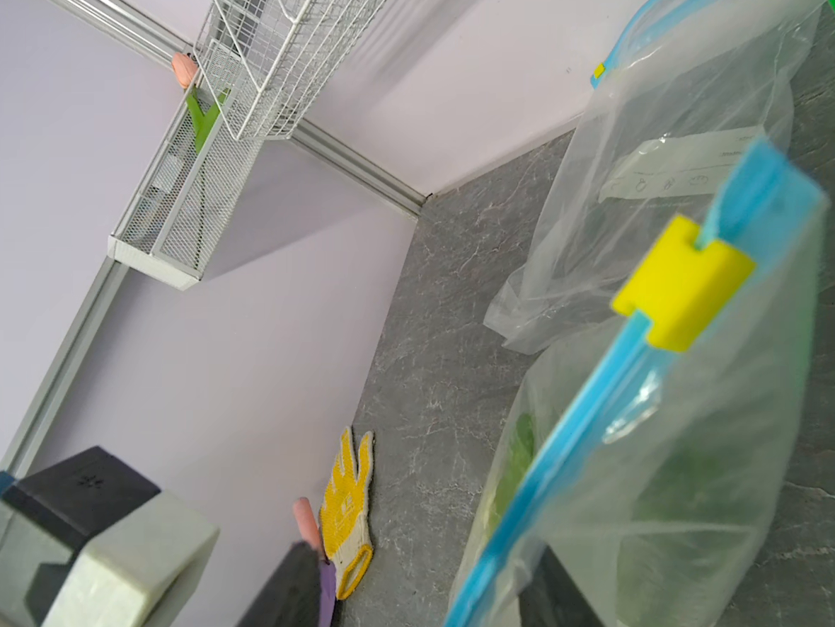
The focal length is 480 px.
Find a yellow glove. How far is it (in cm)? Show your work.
Location: (347, 545)
Opposite edges: (346, 428), (346, 597)
Size in pixels = 597 − 428 = 169 px
Physical size ≈ 21.5 cm
Depth = focal length × physical size / size in pixels = 480 × 21.5 / 169 = 61.1 cm
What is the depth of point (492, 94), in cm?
58.7
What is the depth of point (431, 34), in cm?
54.2
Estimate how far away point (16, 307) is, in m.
0.592
